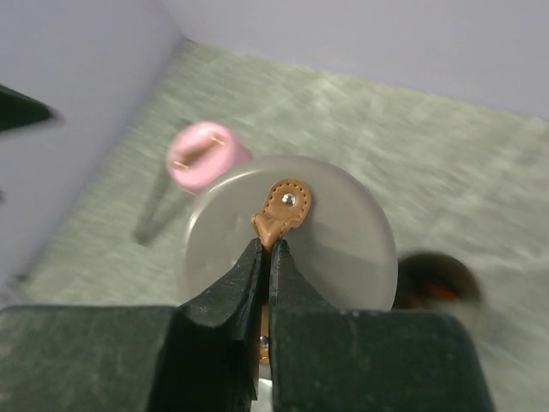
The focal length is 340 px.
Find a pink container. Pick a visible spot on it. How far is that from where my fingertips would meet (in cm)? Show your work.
Where the fingertips would meet: pixel (268, 246), depth ≈ 14.9 cm
Pink container: pixel (204, 149), depth ≈ 47.5 cm
Ahead = object depth − fingertip depth = 47.5 − 14.9 = 32.6 cm
Right of the fingertips ≈ -10.2 cm
Down from the fingertips ≈ -9.5 cm
Distance = √(ahead² + right² + down²) = √(32.6² + (-10.2)² + (-9.5)²) = 35.5 cm
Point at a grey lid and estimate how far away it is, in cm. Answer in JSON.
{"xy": [344, 251], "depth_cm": 14.6}
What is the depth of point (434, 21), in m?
0.448
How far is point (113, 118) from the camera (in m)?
0.808
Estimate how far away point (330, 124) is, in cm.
61.6
